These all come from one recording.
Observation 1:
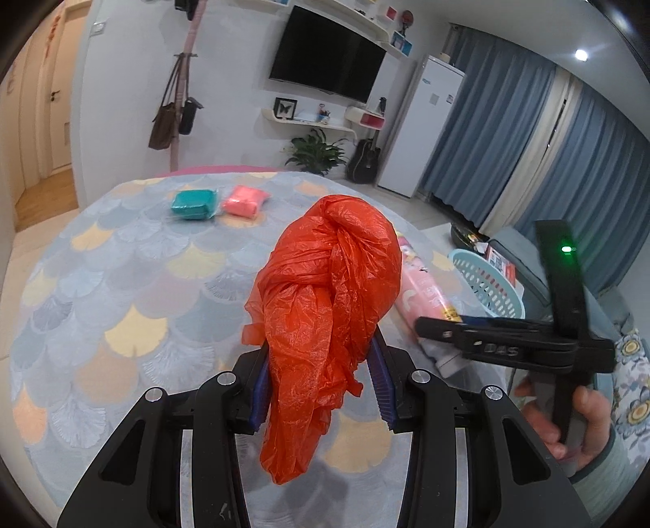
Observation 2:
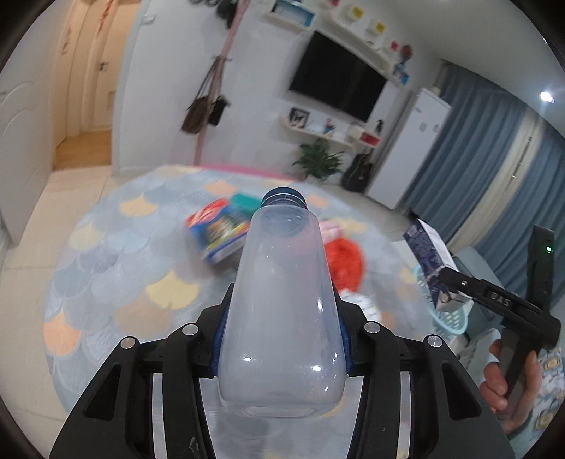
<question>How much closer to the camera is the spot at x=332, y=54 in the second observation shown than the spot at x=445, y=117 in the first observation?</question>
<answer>28.9 inches</answer>
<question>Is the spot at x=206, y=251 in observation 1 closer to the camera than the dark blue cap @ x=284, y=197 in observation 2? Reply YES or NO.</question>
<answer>NO</answer>
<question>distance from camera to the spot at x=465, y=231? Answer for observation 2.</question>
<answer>81.9 inches</answer>
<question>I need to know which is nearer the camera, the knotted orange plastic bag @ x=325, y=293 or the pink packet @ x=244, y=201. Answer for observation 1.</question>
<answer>the knotted orange plastic bag</answer>
